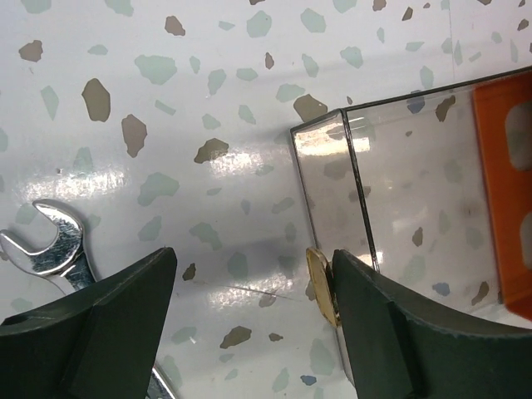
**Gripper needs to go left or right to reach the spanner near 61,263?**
Looks like left.

